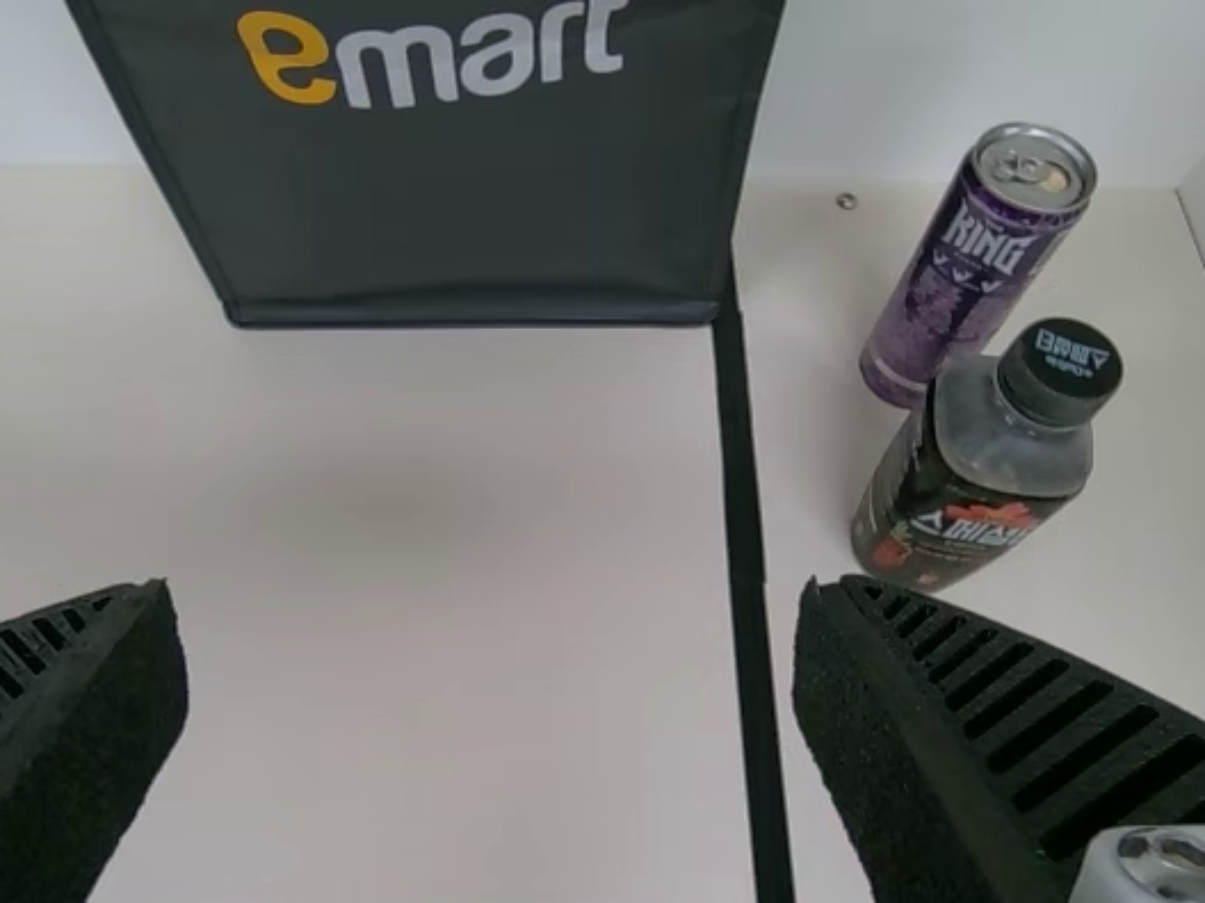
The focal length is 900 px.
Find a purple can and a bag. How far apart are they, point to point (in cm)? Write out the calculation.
Purple can: pixel (1021, 188), depth ~ 38.8 cm
Bag: pixel (366, 160), depth ~ 40.8 cm
Offset in the image plane ~ 29.1 cm
Depth offset = 40.8 - 38.8 = 2.0 cm
Distance = sqrt(offset in the image plane**2 + depth offset**2) = sqrt(29.1**2 + 2.0**2) = 29.2 cm
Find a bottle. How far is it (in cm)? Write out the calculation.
Location: (991, 454)
Opposite edges: (916, 408), (1064, 503)
Apparent span = sqrt((1064 - 916)**2 + (503 - 408)**2) = 176 px
Physical span ~ 7.1 cm
Distance from the camera = focal length * physical span / apparent span = 900 * 7.1 / 176 = 36.3 cm
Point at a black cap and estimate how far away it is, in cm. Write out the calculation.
Location: (1062, 365)
Opposite edges: (1021, 411), (1099, 333)
Apparent span = sqrt((1099 - 1021)**2 + (411 - 333)**2) = 110 px
Physical span ~ 4.1 cm
Distance from the camera = focal length * physical span / apparent span = 900 * 4.1 / 110 = 33.5 cm
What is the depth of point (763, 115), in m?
0.552
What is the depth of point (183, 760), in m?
0.426
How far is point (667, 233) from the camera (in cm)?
47.3
